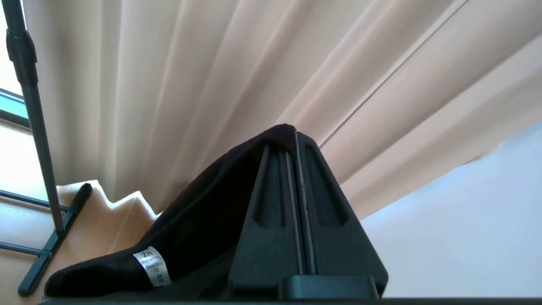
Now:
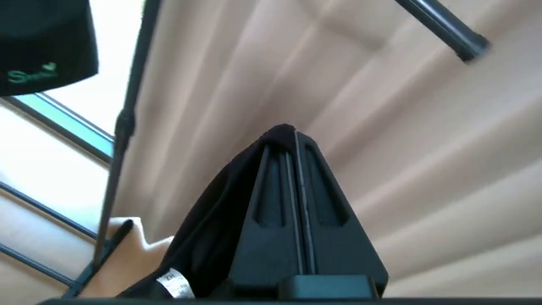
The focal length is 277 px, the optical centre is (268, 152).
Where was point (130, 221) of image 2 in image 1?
[88, 185]
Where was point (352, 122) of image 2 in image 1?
[268, 17]
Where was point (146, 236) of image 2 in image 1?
[108, 196]
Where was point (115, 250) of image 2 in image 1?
[79, 215]
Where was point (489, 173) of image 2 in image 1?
[398, 41]
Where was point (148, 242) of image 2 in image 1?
[111, 201]
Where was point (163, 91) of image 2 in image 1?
[67, 21]
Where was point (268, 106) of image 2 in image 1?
[184, 18]
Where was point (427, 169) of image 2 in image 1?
[345, 51]
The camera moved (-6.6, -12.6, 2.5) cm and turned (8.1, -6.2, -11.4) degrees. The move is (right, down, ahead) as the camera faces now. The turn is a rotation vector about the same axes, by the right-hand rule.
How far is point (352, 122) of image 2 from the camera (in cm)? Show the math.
In image 1: (268, 17)
Lens distortion: small
With the camera's turn undone = (268, 17) rotated by (-8.1, 6.2, 11.4) degrees = (319, 67)
Disparity in y = 67 - 122 = -55 px
Pixels from centre = 67 - 152 = -85 px
Depth = (focal length × move down - pixels from centre × move ahead) / disparity = (277 × (-12.6) - (-85) × 2.5) / (-55) = (-3490.2 - (-212.5)) / (-55) = -3277.7 / (-55) = 59.6 cm
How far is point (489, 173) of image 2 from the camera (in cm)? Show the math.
In image 1: (398, 41)
Lens distortion: small
With the camera's turn undone = (398, 41) rotated by (-8.1, 6.2, 11.4) degrees = (447, 110)
Disparity in y = 110 - 173 = -63 px
Pixels from centre = 110 - 152 = -42 px
Depth = (focal length × move down - pixels from centre × move ahead) / disparity = (277 × (-12.6) - (-42) × 2.5) / (-63) = (-3490.2 - (-105)) / (-63) = -3385.2 / (-63) = 53.7 cm
